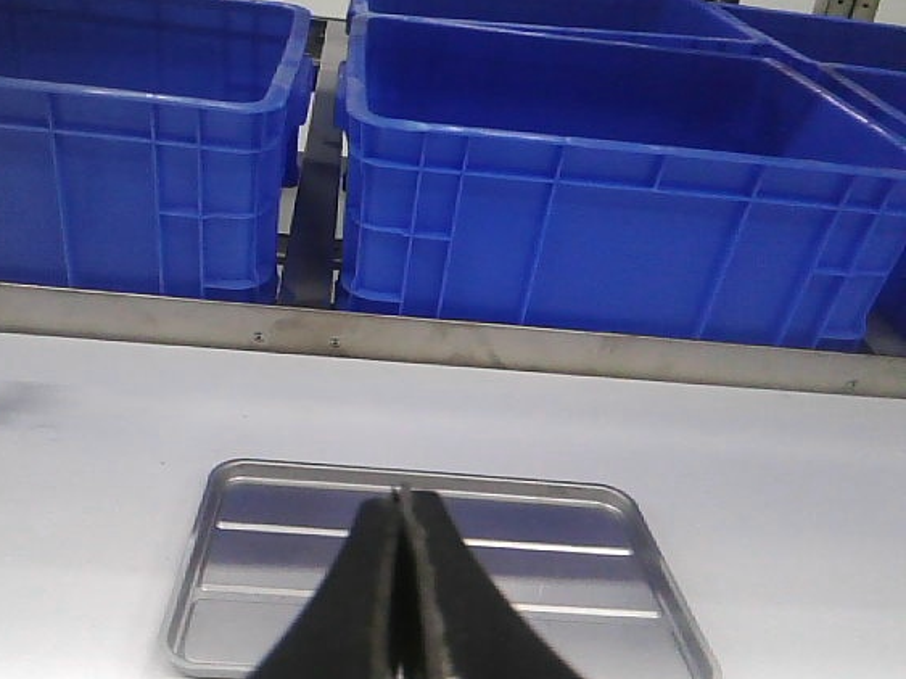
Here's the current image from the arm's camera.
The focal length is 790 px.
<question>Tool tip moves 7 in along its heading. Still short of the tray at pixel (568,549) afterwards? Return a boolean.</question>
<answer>true</answer>
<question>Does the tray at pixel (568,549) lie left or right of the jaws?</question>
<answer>right</answer>
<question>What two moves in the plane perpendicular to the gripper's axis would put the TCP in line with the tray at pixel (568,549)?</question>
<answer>right: 3.6 in, then down: 7.0 in</answer>
